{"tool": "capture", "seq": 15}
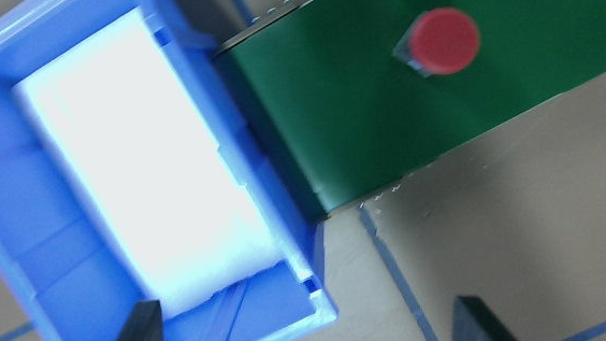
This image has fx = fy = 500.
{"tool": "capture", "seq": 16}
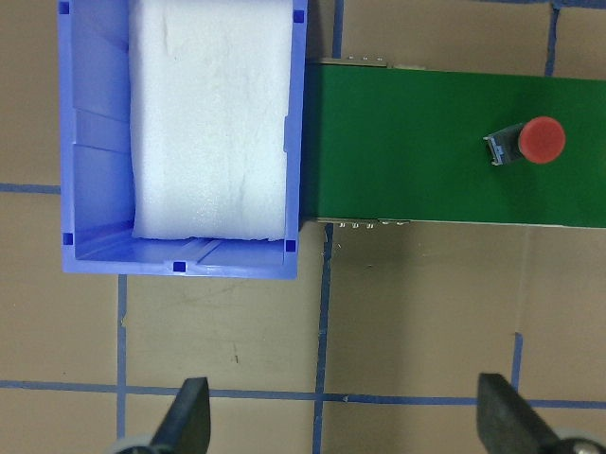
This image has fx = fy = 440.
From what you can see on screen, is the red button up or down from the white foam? Down.
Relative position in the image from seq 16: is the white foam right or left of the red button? Left.
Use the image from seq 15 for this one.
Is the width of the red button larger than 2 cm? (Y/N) Y.
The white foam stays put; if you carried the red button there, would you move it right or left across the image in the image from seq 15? Left.
